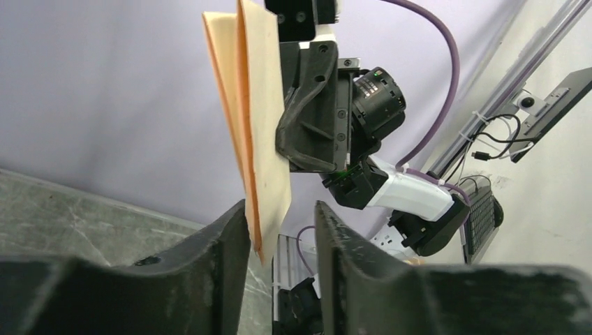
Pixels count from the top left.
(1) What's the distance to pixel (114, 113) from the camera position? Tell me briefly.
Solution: 664 mm from the camera.
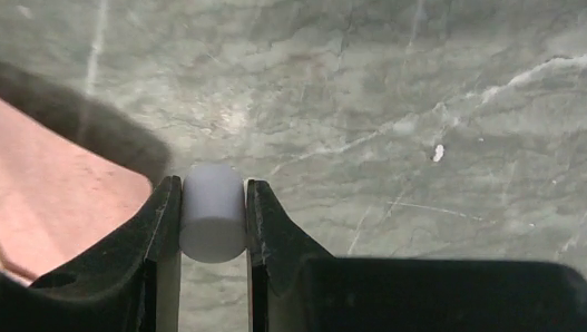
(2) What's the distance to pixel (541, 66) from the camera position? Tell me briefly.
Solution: 195 mm from the camera.
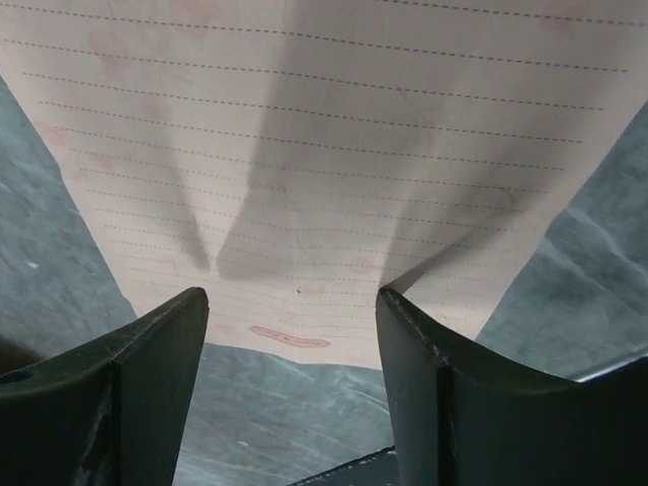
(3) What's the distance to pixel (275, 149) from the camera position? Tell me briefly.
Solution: 111 mm from the camera.
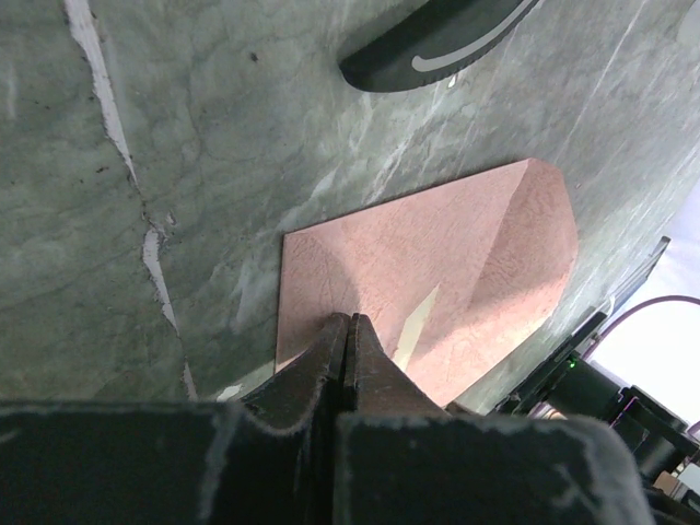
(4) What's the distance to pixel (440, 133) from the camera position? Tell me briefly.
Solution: 133 mm from the camera.
